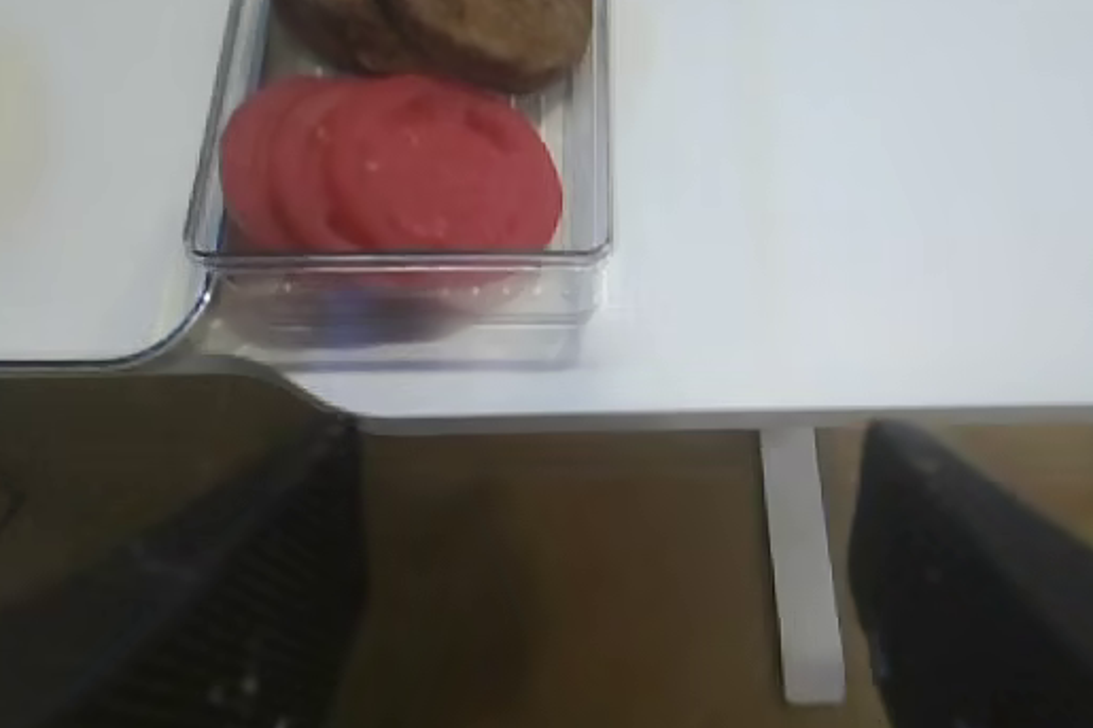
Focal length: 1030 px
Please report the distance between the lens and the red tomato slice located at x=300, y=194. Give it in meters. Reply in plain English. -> It's about 0.335 metres away.
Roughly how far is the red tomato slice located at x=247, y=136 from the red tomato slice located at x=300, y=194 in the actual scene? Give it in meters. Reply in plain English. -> They're about 0.027 metres apart.
